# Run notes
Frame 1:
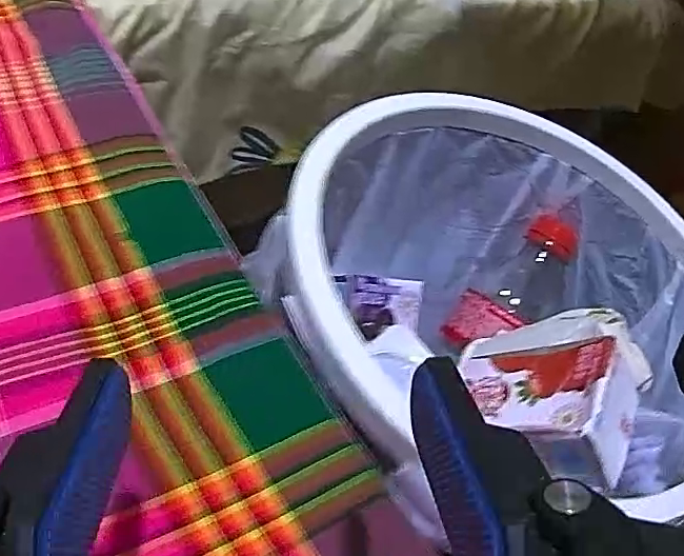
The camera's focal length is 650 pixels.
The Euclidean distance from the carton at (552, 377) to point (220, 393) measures 12.6 cm.
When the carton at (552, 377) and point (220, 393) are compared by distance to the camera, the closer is point (220, 393).
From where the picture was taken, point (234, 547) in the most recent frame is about 16.4 cm away.
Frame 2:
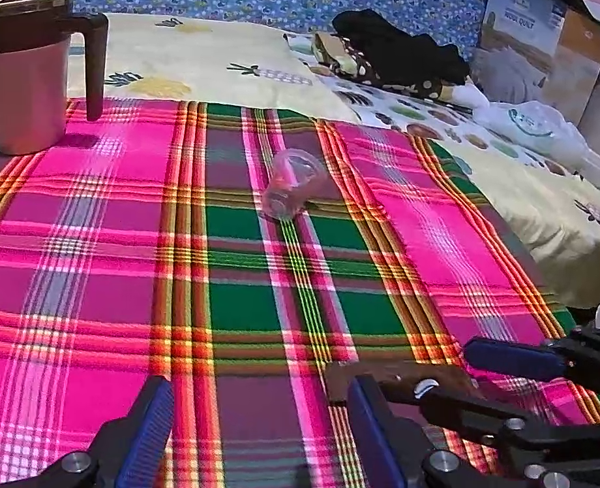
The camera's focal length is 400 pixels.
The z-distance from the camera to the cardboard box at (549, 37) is 97.3 cm.
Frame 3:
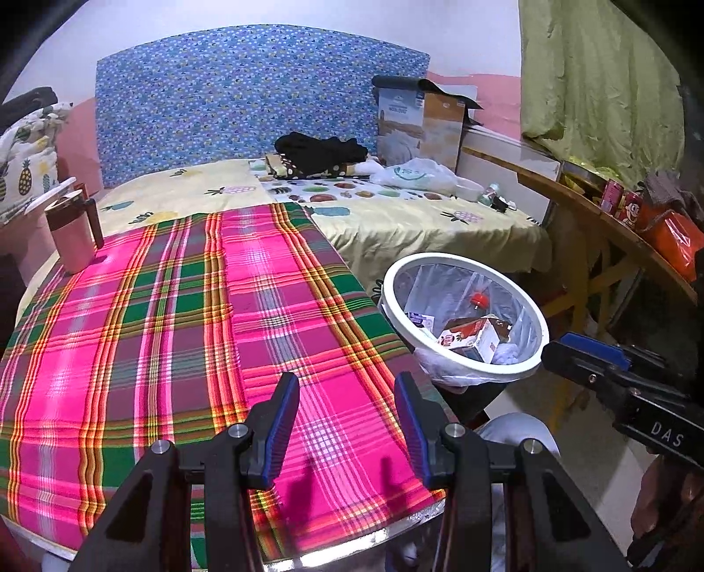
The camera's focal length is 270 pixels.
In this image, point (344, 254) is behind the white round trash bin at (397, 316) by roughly 37.7 cm.
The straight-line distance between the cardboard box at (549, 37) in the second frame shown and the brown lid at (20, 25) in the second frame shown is 135.1 cm.
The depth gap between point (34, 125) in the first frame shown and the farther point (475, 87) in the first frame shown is 52.7 cm.
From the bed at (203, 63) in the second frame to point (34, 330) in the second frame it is 81.4 cm.
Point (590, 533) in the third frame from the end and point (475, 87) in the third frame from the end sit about 75.2 cm from each other.
